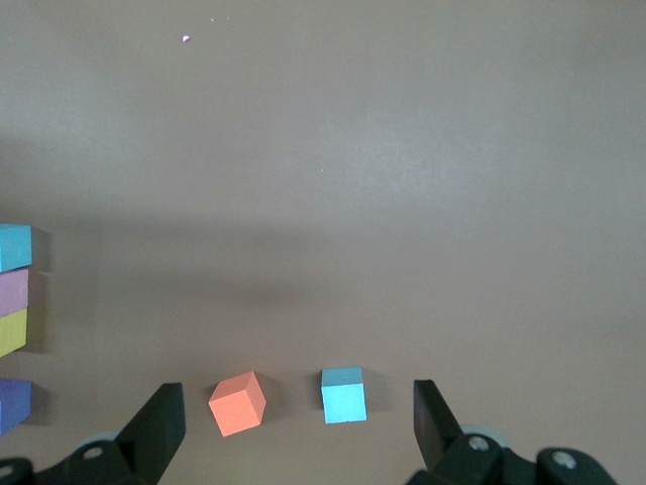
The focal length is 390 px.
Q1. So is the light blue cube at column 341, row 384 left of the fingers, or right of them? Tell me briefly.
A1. Right, judging by the image.

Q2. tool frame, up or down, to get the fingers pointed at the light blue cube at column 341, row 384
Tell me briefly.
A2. Shift down.

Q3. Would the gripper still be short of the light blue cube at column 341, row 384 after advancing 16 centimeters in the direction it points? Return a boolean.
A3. True

